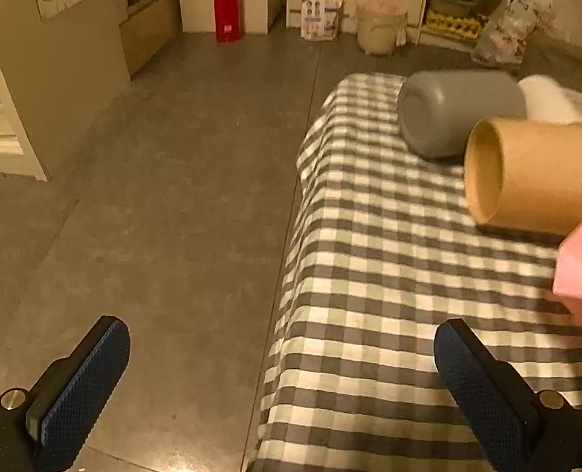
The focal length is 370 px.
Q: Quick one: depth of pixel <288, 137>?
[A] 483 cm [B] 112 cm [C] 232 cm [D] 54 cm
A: B
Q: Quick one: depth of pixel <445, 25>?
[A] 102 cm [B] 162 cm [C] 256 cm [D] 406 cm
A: B
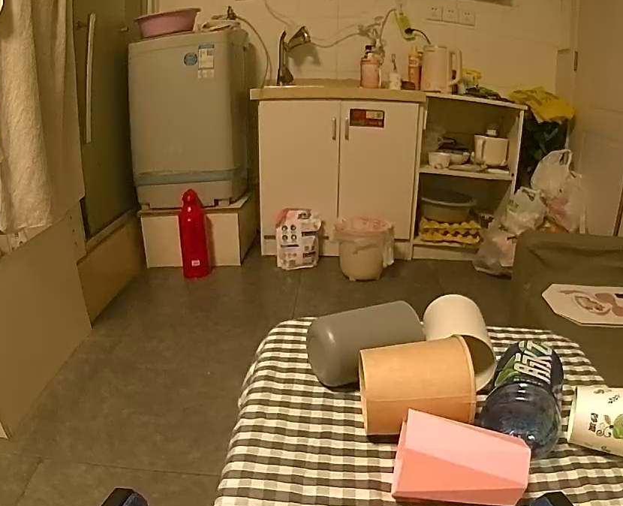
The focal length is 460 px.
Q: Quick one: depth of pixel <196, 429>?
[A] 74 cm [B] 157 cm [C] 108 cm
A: C
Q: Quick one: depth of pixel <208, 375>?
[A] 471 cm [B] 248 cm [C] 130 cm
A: C
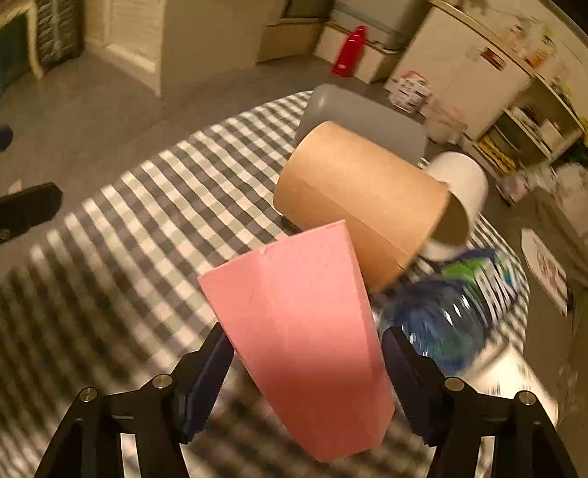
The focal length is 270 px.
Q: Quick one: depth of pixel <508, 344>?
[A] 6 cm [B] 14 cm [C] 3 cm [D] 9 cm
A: B
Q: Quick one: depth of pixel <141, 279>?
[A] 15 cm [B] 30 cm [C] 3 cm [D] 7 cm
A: A
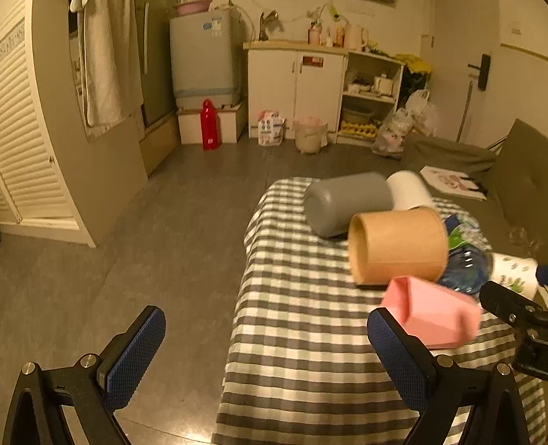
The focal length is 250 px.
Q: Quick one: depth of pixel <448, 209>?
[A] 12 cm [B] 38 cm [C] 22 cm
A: B
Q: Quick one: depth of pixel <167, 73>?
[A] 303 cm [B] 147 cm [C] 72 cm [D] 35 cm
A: B
